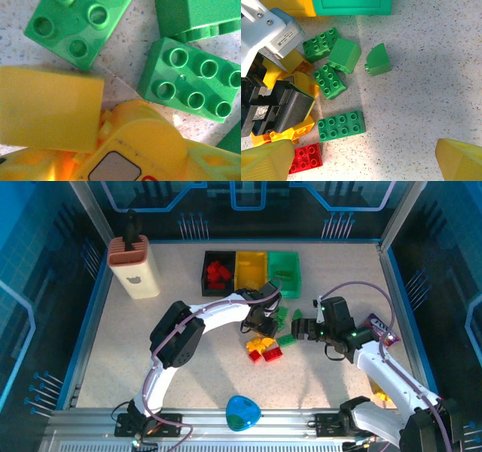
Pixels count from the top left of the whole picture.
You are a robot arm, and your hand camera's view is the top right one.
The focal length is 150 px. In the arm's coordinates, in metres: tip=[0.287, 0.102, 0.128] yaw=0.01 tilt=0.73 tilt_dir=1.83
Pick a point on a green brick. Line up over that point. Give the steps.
Green brick: at (340, 126)
Spot straight below the gripper: (382, 137)
Error right in the image ≈ -0.055 m
Error up in the image ≈ 0.015 m
Image right, in the arm's axes = (cos(yaw), sin(yaw)) = (cos(0.01), sin(0.01)) = (1.000, 0.010)
Image up, in the arm's axes = (-sin(yaw), cos(yaw)) = (-0.010, 1.000)
Move = error right × image right + error up × image up = -0.055 × (1.000, 0.010) + 0.015 × (-0.010, 1.000) = (-0.055, 0.014) m
Target = tip + move = (0.287, 0.102) + (-0.055, 0.014) = (0.232, 0.116) m
Length of the move = √((-0.055)² + 0.014²) = 0.057 m
Already lined up (within 0.02 m)? 0.057 ≥ 0.02, so no
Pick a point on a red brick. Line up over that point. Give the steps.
Red brick: at (306, 158)
Spot straight below the gripper: (382, 137)
Error right in the image ≈ -0.106 m
Error up in the image ≈ -0.029 m
Image right, in the arm's axes = (cos(yaw), sin(yaw)) = (cos(0.01), sin(0.01)) = (1.000, 0.010)
Image up, in the arm's axes = (-sin(yaw), cos(yaw)) = (-0.010, 1.000)
Move = error right × image right + error up × image up = -0.106 × (1.000, 0.010) + (-0.029) × (-0.010, 1.000) = (-0.106, -0.030) m
Target = tip + move = (0.287, 0.102) + (-0.106, -0.030) = (0.181, 0.072) m
Length of the move = √((-0.106)² + (-0.030)²) = 0.110 m
Already lined up (within 0.02 m)? 0.110 ≥ 0.02, so no
